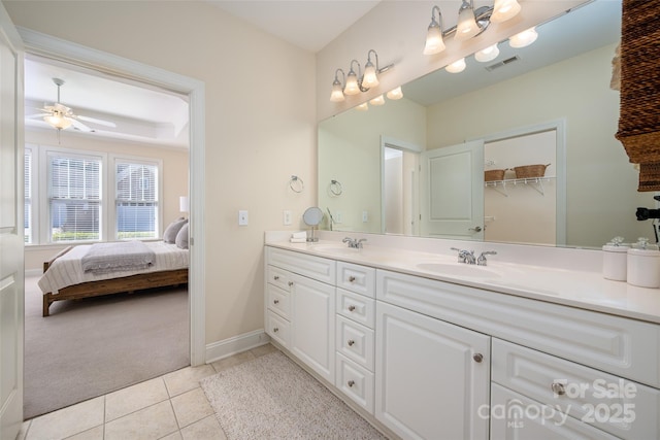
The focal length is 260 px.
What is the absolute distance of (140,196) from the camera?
5.43m

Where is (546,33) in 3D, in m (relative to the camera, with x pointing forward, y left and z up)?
(1.25, -1.02, 0.88)

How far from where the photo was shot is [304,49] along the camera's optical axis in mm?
2506

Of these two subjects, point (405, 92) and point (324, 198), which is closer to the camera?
point (405, 92)

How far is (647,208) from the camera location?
1.04m

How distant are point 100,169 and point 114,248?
7.79ft

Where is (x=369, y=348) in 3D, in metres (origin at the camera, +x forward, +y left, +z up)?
(1.31, -0.20, -0.64)

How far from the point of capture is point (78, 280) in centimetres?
297

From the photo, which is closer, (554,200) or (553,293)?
(553,293)

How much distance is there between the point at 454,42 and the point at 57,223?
6.52m

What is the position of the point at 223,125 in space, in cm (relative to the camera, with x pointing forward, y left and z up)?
(203, 82, 73)

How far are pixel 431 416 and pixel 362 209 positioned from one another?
1.49m

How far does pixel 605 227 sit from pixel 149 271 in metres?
4.28

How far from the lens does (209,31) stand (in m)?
1.97

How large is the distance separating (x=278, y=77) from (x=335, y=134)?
70cm

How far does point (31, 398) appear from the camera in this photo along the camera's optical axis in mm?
1573

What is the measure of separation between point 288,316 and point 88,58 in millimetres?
2017

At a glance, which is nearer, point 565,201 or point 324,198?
point 565,201

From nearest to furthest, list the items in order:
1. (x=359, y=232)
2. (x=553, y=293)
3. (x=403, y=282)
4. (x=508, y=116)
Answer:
(x=553, y=293)
(x=403, y=282)
(x=508, y=116)
(x=359, y=232)

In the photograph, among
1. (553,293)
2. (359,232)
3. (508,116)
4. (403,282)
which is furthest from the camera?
(359,232)

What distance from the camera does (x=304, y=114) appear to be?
2514 mm

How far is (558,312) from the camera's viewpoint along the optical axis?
0.76 meters

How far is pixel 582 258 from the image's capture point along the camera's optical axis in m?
1.15
